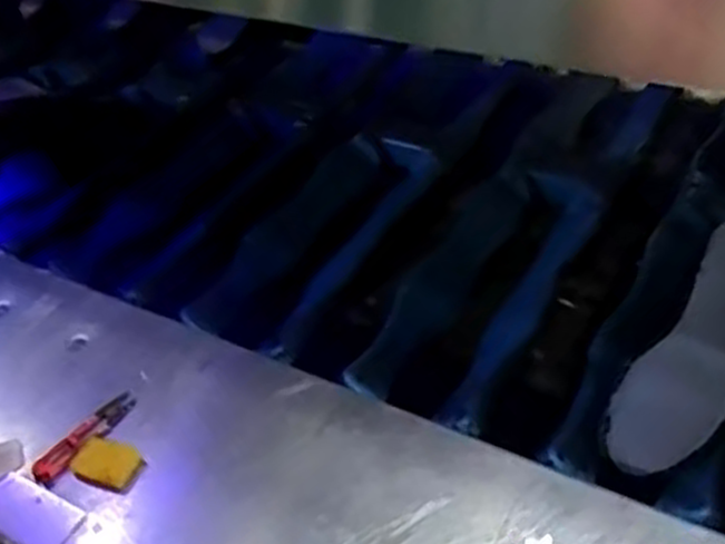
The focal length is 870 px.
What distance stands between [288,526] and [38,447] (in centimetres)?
23.1

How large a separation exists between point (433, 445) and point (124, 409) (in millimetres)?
267

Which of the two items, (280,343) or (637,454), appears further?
(280,343)

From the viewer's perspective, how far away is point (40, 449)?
27.93 inches

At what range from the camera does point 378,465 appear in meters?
0.658

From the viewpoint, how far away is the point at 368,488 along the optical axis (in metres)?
0.645

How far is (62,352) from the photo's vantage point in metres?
0.796

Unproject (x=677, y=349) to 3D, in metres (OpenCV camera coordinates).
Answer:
(0.255, 0.063, 0.712)

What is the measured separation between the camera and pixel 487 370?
78.2cm

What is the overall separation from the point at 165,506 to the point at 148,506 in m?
0.014

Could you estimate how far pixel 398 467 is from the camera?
2.144 ft

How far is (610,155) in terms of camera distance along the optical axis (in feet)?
3.331

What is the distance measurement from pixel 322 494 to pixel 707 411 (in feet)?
1.019

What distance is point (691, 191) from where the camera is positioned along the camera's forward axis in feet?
3.071

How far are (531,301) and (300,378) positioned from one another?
0.241 m

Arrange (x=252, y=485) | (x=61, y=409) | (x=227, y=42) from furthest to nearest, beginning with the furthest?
1. (x=227, y=42)
2. (x=61, y=409)
3. (x=252, y=485)

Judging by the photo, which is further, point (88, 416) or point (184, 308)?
point (184, 308)

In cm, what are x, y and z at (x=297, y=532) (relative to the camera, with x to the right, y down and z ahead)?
(-4.7, 18.9, 63.0)

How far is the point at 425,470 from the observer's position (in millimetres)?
646

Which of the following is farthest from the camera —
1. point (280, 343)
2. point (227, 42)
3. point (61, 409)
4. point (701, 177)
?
point (227, 42)

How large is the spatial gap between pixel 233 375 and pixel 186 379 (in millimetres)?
42

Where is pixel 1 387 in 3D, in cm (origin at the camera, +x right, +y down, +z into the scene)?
(-32.8, 10.5, 77.8)

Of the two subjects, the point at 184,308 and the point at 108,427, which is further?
the point at 184,308
